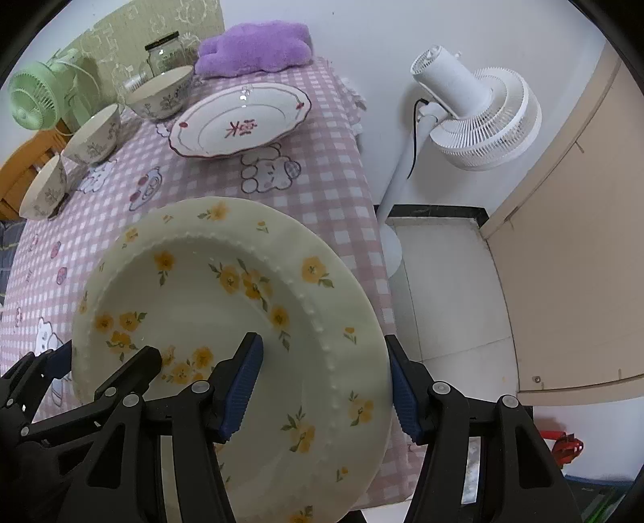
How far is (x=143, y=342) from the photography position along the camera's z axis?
4.97 inches

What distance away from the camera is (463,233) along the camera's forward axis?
1.064 meters

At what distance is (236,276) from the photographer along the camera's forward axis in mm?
126

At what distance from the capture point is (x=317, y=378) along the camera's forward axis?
102 millimetres

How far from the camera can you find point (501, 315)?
36.07 inches

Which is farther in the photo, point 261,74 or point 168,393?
point 261,74

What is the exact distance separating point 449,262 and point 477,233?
0.272 m

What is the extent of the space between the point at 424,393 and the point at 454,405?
0.040ft

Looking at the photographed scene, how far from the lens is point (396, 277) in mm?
986

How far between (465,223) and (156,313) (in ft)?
4.281

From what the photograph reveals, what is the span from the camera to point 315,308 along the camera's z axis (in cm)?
10.4

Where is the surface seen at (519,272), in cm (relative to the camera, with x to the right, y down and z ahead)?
(87.2, -1.4, 82.9)

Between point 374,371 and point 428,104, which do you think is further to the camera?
point 428,104

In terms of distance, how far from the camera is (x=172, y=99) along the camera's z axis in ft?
0.829

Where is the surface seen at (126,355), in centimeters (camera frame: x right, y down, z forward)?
(-12.8, 5.2, 12.1)

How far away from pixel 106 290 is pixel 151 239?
0.156ft

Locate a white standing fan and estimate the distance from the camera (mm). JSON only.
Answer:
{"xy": [475, 117], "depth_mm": 338}

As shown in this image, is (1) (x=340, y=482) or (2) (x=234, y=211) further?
(2) (x=234, y=211)
